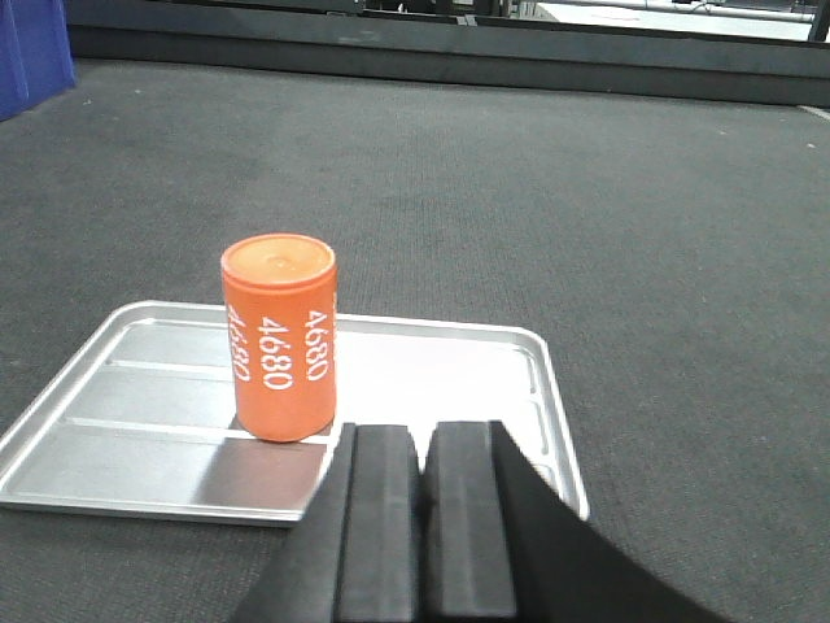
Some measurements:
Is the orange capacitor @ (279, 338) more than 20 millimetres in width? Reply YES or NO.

YES

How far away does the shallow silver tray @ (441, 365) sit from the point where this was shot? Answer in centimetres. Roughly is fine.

34 centimetres

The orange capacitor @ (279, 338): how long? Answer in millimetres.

89 millimetres

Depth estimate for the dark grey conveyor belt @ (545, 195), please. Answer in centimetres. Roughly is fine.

57 centimetres

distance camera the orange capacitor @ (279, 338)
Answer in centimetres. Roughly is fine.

26 centimetres

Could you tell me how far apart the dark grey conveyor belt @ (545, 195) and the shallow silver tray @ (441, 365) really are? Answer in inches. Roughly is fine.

11 inches

